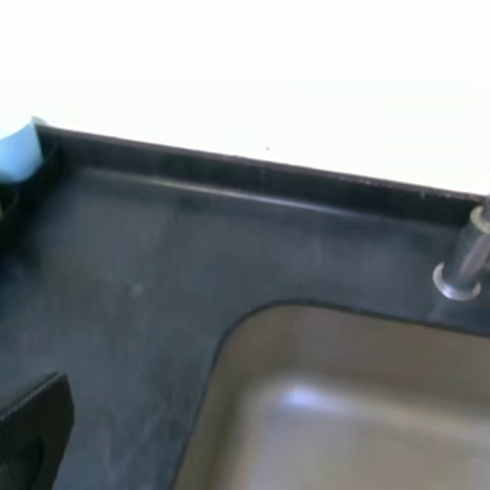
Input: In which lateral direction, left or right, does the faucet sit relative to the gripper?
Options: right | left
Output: right
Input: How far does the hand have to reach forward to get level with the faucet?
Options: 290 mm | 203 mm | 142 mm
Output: 290 mm
